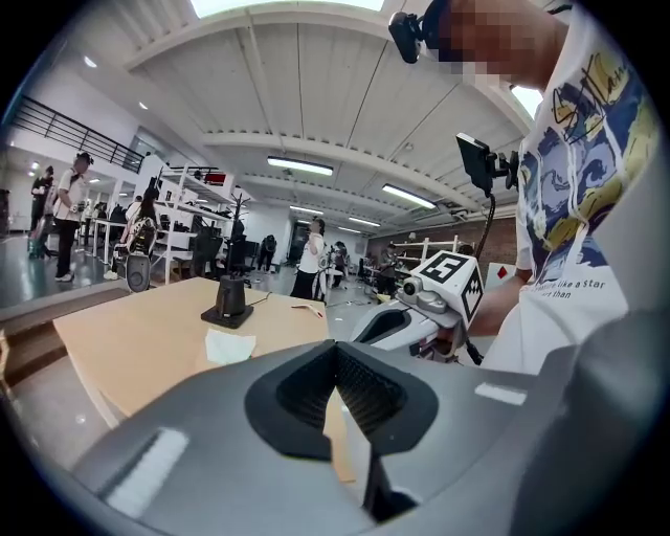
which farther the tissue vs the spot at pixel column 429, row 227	The spot at pixel column 429, row 227.
